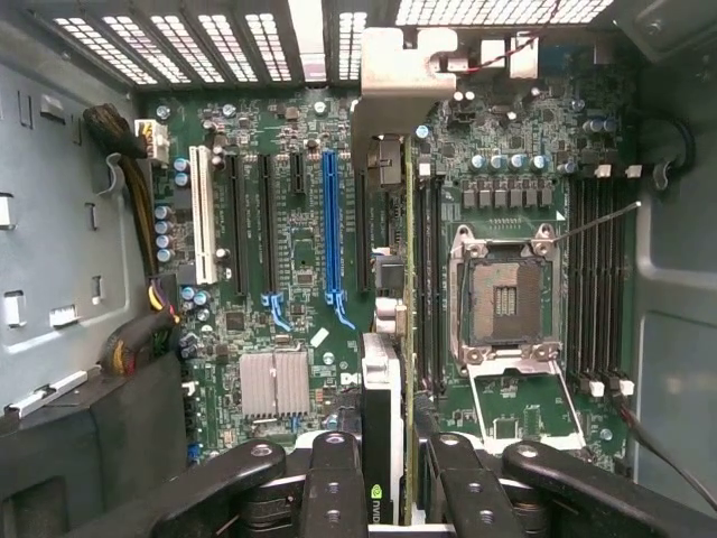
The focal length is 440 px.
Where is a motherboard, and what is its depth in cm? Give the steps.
Location: (285, 251)
Opposite edges: (158, 250), (632, 258)
Size in pixels = sqrt((632 - 158)**2 + (258 - 250)**2) = 474 px
Real size ~ 31.8 cm
Distance from the camera = focal length * real size / size in pixels = 440 * 31.8 / 474 = 29.5 cm
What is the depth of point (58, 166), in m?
0.204
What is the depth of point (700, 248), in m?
0.254
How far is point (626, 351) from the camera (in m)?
0.307
